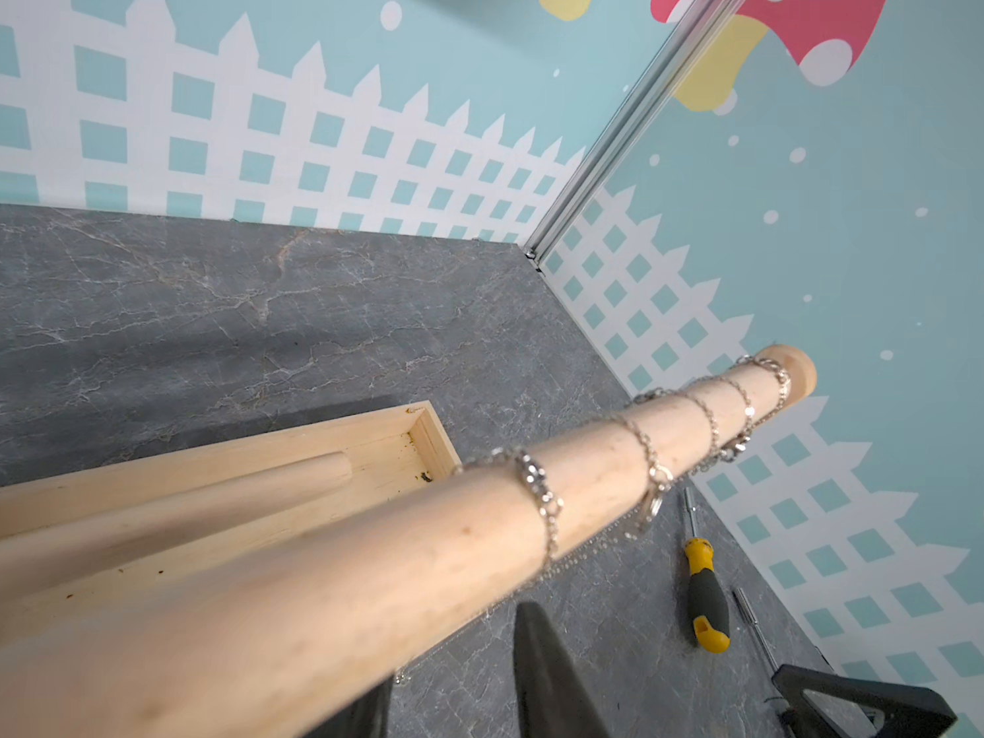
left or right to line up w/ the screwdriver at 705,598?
right
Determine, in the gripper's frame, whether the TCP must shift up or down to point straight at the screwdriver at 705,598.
down
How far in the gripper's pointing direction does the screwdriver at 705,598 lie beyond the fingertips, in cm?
approximately 22.6 centimeters
